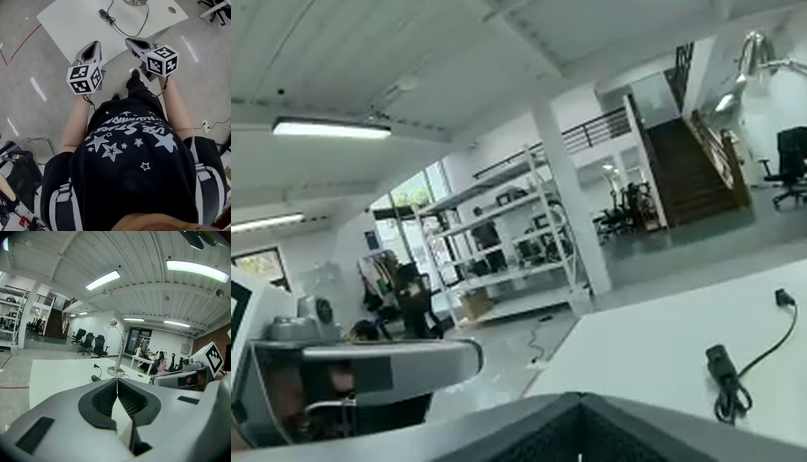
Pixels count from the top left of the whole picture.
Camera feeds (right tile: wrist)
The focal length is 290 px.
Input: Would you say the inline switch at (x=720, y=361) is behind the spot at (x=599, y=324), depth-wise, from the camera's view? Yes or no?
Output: No.
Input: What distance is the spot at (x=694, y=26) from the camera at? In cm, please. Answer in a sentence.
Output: The camera sees the spot at (x=694, y=26) at a depth of 258.1 cm.
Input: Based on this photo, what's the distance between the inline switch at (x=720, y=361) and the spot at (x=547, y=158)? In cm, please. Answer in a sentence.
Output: distance from the inline switch at (x=720, y=361) to the spot at (x=547, y=158) is roughly 350.3 cm
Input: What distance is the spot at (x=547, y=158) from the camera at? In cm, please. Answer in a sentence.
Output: From the viewpoint of this photo, the spot at (x=547, y=158) is 361.1 cm away.
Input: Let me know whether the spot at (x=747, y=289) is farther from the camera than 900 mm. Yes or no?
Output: No.
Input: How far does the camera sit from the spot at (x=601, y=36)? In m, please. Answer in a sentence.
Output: The spot at (x=601, y=36) appears at a camera distance of 2.862 m.
